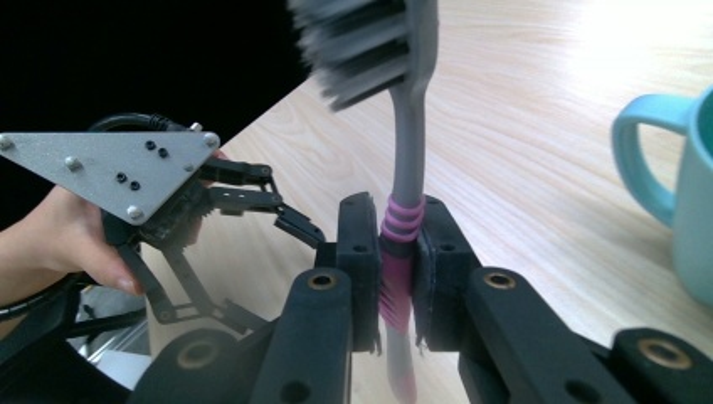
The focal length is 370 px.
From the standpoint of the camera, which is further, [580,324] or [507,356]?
[580,324]

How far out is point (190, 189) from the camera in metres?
0.23

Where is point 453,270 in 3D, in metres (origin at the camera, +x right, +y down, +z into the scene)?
(0.021, 0.015, 0.078)

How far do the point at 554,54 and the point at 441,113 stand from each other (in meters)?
0.12

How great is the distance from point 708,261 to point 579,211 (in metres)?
0.09

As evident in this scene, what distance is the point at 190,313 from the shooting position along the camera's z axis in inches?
8.73

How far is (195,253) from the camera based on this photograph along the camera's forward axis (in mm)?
407

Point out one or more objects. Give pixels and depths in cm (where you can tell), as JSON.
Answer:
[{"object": "toothbrush", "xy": [370, 42], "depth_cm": 6.2}, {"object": "teal mug", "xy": [673, 194]}]

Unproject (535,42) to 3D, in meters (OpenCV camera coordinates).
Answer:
(0.184, -0.163, 0.373)

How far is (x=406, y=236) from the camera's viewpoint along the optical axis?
8.8 cm

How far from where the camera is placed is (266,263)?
346 millimetres

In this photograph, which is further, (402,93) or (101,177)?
(101,177)

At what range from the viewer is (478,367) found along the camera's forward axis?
7.1 centimetres

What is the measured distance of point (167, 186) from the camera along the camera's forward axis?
20.8 centimetres

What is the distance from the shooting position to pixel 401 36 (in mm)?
63

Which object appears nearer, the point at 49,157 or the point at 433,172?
the point at 49,157

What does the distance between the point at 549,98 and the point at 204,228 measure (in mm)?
384

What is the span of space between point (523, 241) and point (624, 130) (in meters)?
0.10
